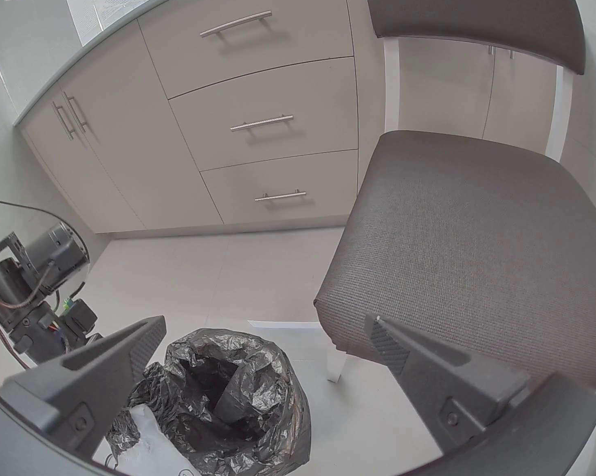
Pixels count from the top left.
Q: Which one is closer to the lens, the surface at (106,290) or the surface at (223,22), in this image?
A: Pretty sure it's the surface at (223,22).
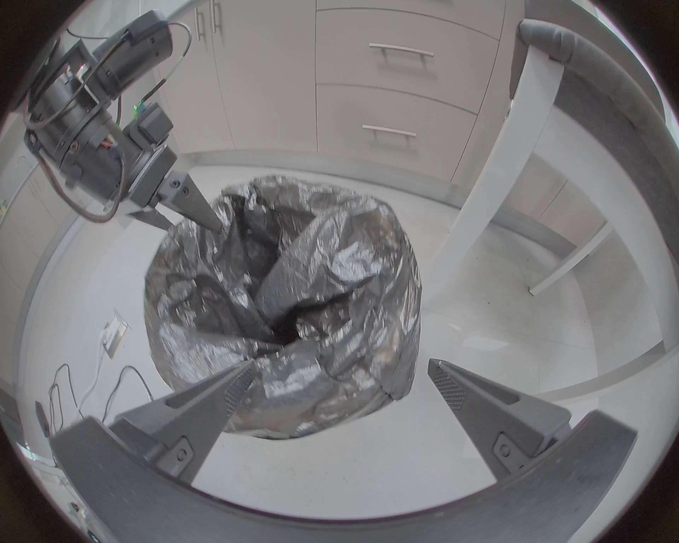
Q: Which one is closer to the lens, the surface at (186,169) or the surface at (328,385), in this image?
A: Pretty sure it's the surface at (328,385).
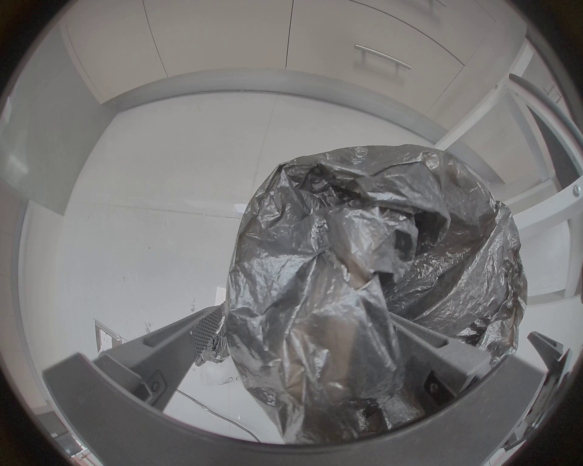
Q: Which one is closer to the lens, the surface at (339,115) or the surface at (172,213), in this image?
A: Pretty sure it's the surface at (172,213).
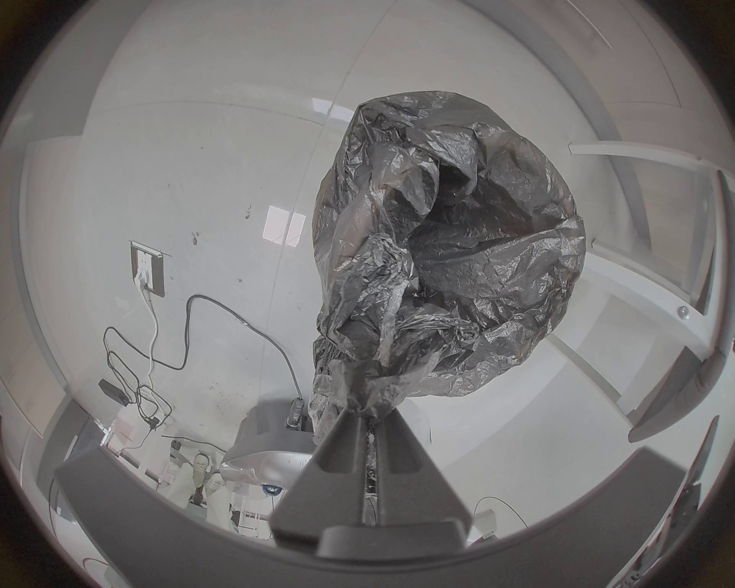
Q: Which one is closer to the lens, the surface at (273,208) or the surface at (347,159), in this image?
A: Pretty sure it's the surface at (347,159).
